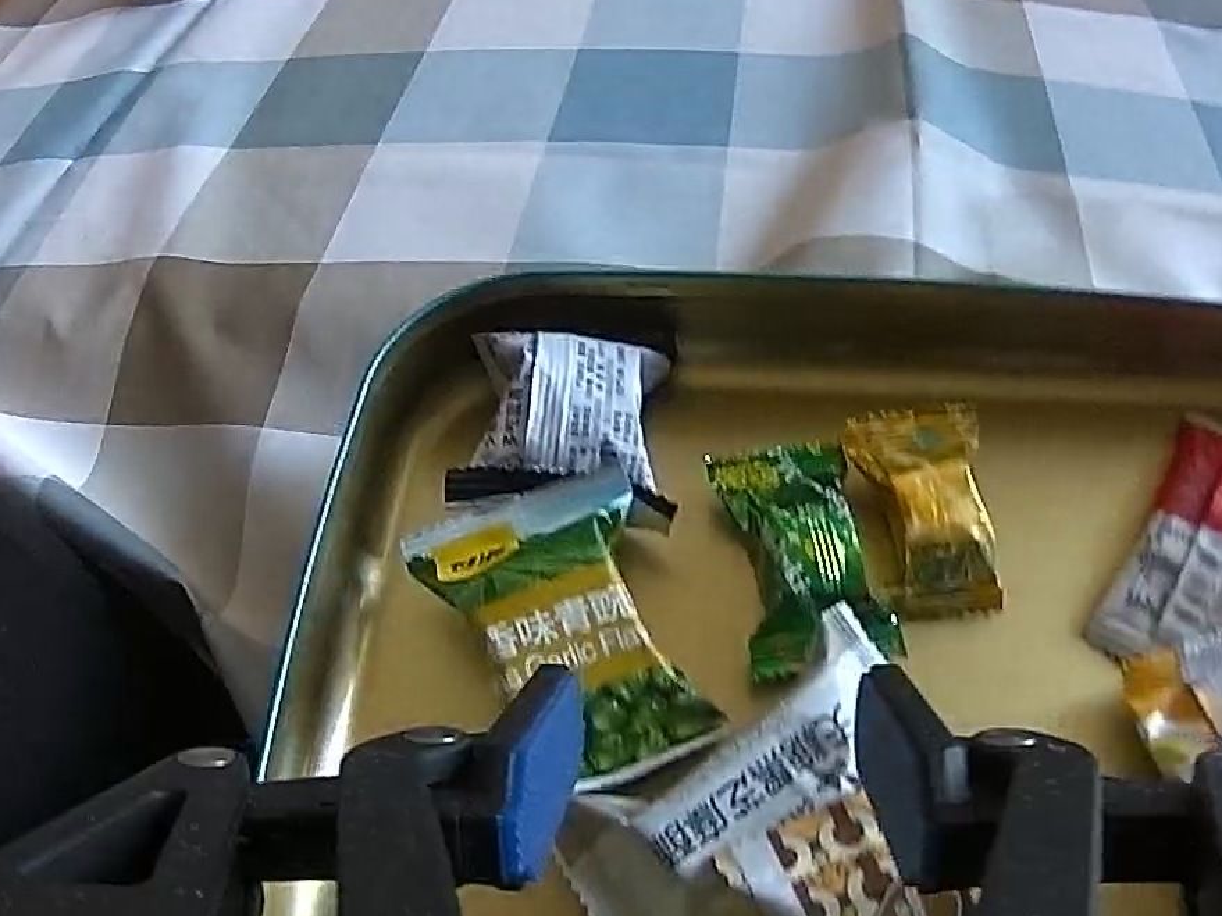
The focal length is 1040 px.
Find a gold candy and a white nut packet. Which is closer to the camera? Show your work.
Gold candy: at (929, 516), depth ≈ 22.5 cm
White nut packet: at (783, 815), depth ≈ 18.5 cm
Depths: 18.5 < 22.5
Closer: white nut packet
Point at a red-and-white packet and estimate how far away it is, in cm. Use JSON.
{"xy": [1214, 544], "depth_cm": 22.8}
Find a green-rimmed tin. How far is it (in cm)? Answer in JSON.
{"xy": [991, 303], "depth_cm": 24.7}
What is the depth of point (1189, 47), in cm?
40.0
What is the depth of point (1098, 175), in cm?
34.2
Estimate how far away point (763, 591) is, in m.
0.231
